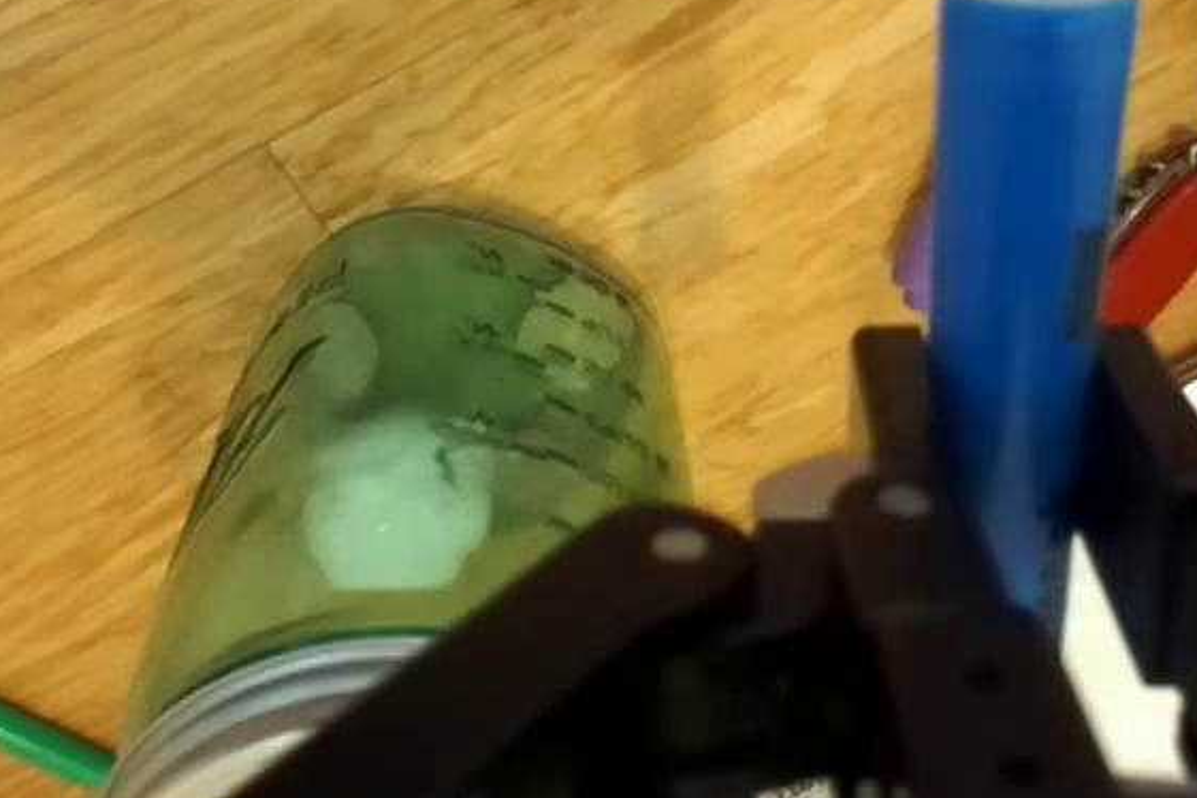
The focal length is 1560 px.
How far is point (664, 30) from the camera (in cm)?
33.2
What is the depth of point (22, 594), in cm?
37.7
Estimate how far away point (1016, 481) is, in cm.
15.5
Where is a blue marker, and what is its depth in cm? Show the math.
Location: (1035, 26)
Edges: (932, 279), (1098, 297)
Span in pixels = √((1098 - 932)² + (297 - 279)²) = 167 px
Real span ≈ 1.6 cm
Distance from the camera = focal length × real span / span in pixels = 1560 × 1.6 / 167 = 14.9 cm
